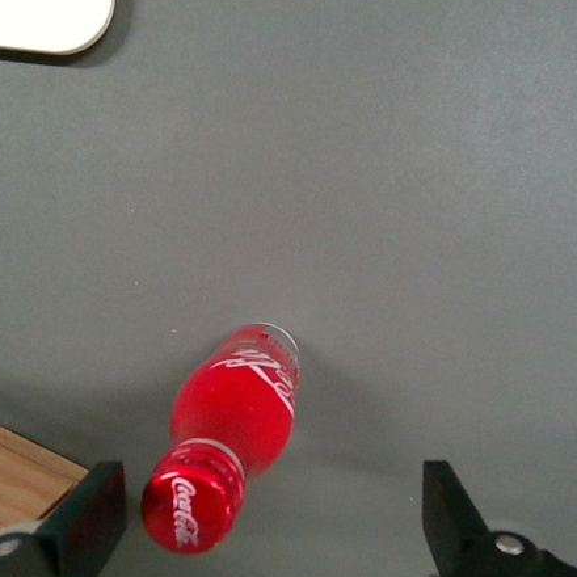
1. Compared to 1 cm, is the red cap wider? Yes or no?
Yes.
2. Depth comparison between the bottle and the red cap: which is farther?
The bottle.
